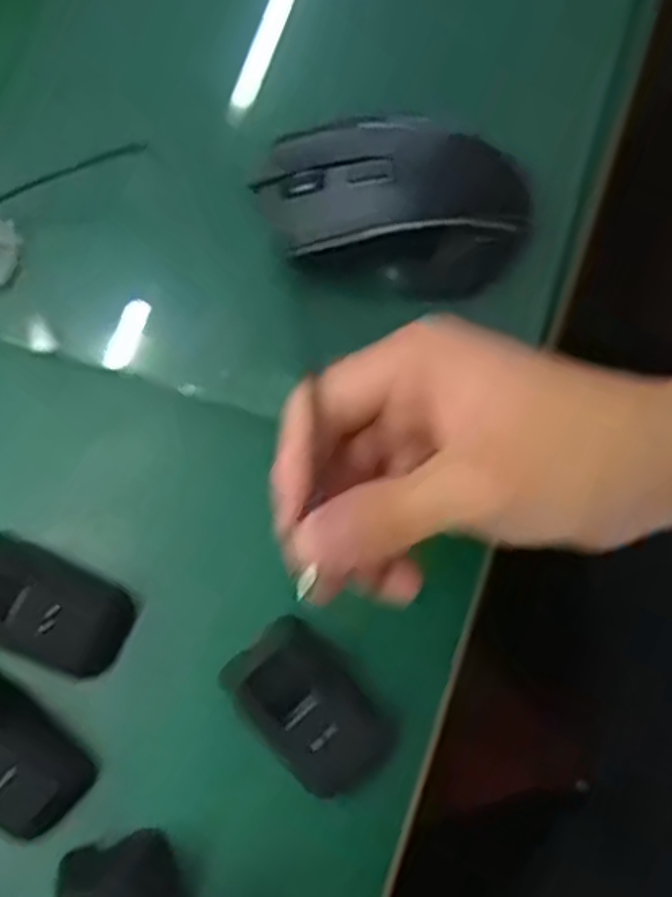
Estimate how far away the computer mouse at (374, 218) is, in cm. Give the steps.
Edges: (264, 167), (530, 234)
Real span ≈ 12.2 cm
Span in the image = √((530 - 264)² + (234 - 167)²) = 274 px
Focal length ≈ 910 px
Distance from the camera = focal length · real span / span in the image = 910 · 12.2 / 274 = 40.5 cm
